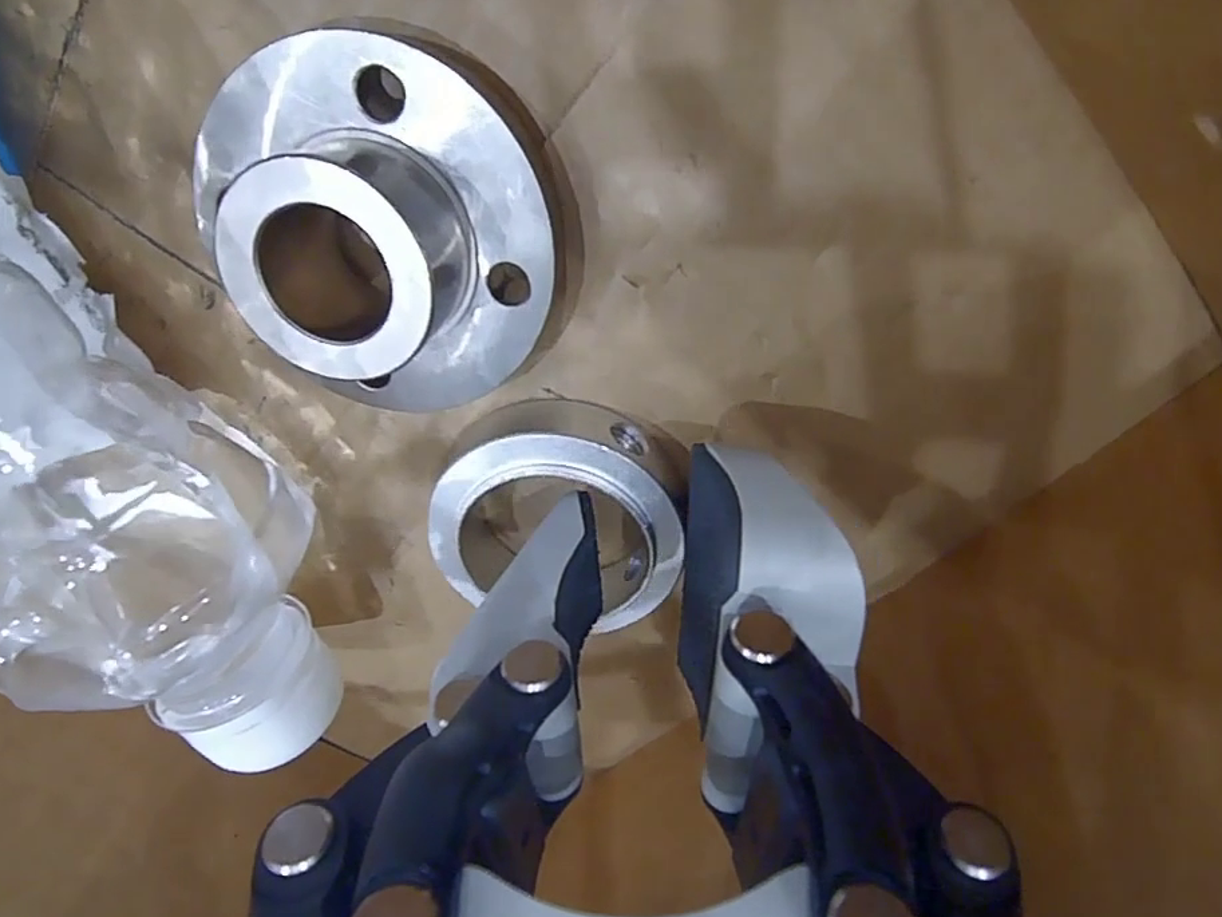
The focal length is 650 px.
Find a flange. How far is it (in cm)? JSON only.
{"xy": [371, 181], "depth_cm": 8.9}
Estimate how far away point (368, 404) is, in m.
0.121
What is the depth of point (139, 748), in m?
0.162
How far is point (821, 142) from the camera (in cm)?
10.2
